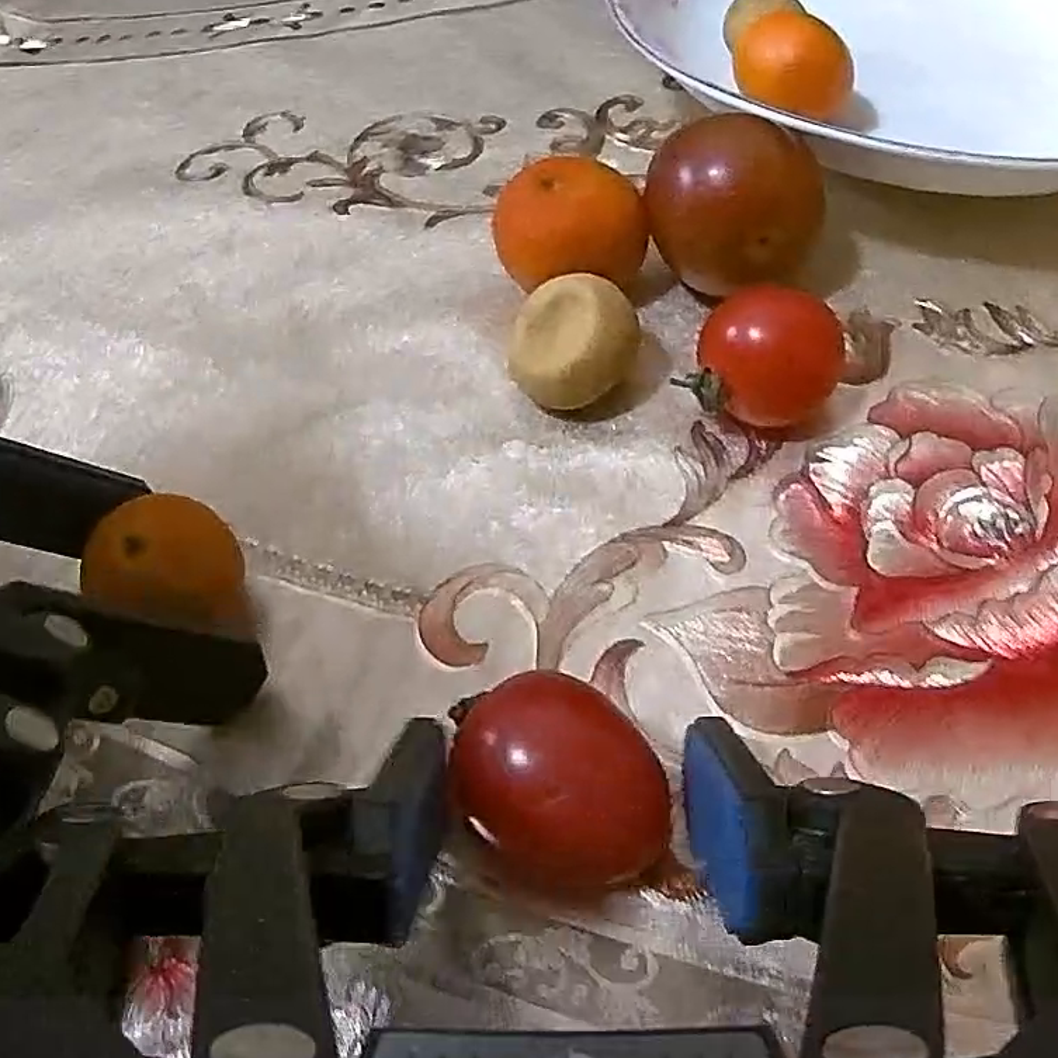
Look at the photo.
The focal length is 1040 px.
Q: Is the red tomato's width bigger than 2.5 in? Return JSON.
A: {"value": false}
Q: From the camera, how far is the embroidered cloth? Report lengths in inches. Return JSON.
A: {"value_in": 9.3}
